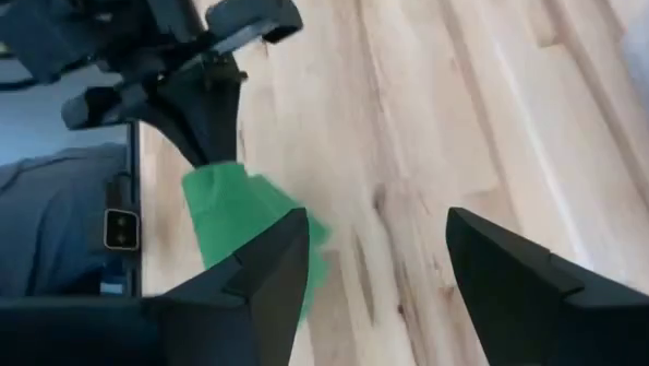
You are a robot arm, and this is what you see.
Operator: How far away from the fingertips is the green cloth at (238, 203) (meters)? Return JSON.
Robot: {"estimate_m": 0.152}
